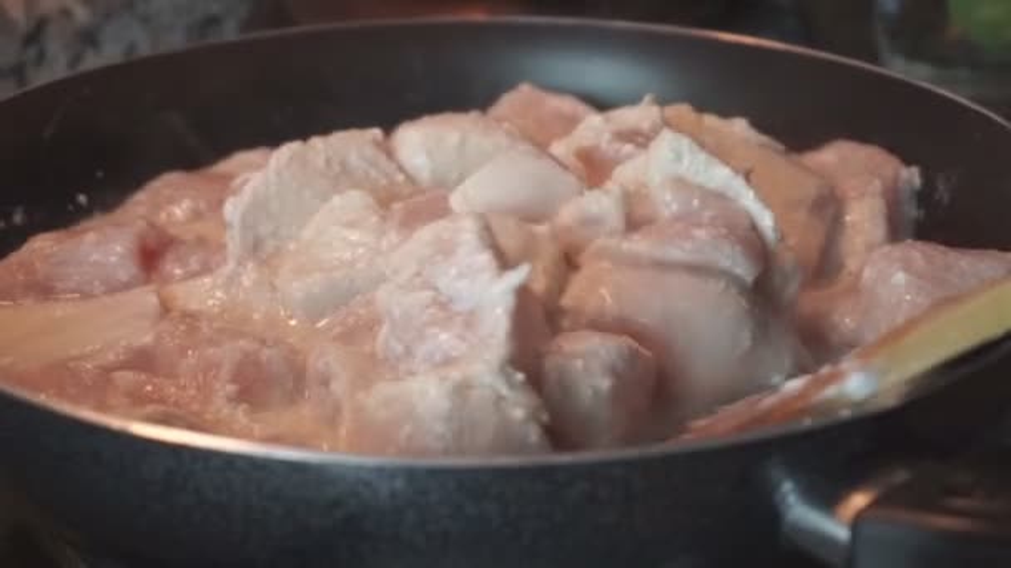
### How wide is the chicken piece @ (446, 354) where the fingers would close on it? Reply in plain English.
Maybe 3.9 cm.

